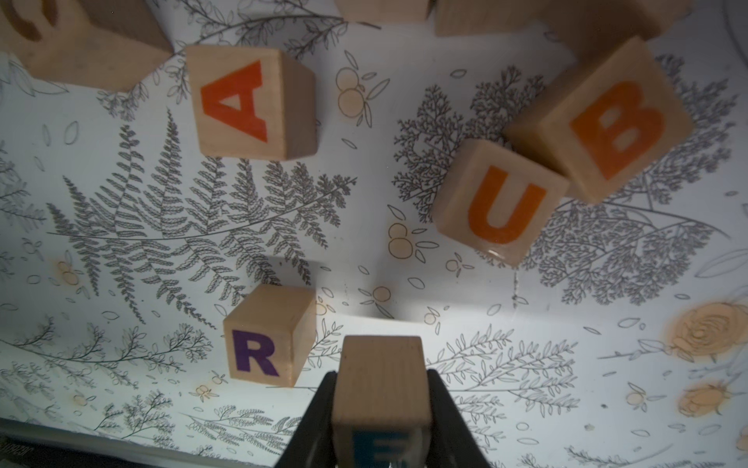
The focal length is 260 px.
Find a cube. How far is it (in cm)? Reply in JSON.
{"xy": [87, 43], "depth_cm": 8.1}
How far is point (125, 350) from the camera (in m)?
0.157
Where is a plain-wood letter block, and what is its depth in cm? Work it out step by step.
Position in the image: (380, 400)
Endpoints: (333, 401), (429, 401)
Size in pixels = 429 − 333 = 96 px
Physical size ≈ 2.9 cm
Distance = focal length × physical size ÷ size in pixels = 260 × 2.9 ÷ 96 = 7.9 cm
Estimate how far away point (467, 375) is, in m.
0.137
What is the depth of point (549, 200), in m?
0.078
